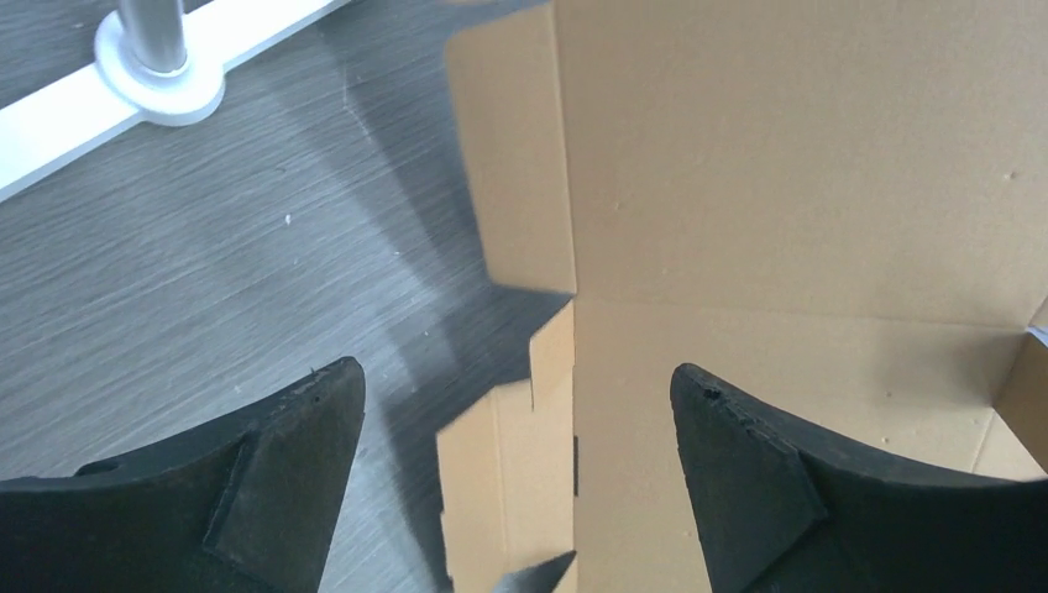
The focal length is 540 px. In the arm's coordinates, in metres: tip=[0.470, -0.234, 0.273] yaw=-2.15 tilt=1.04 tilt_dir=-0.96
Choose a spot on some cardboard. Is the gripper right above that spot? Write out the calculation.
Cardboard: at (758, 166)
Spot straight below the gripper: (324, 343)
Gap right in the picture ≈ 0.167 m
Gap up in the picture ≈ 0.092 m
Picture right, in the arm's axes = (cos(yaw), sin(yaw)) = (cos(-2.15), sin(-2.15)) = (-0.547, -0.837)
Picture up, in the arm's axes = (-sin(yaw), cos(yaw)) = (0.837, -0.547)
Move = gap right · picture right + gap up · picture up = 0.167 · (-0.547, -0.837) + 0.092 · (0.837, -0.547) = (-0.014, -0.190) m
Target = tip + move = (0.470, -0.234) + (-0.014, -0.190) = (0.456, -0.424) m
Distance to move = √((-0.014)² + (-0.190)²) = 0.191 m
Lined up (within 0.02 m)? 0.191 ≥ 0.02, so no
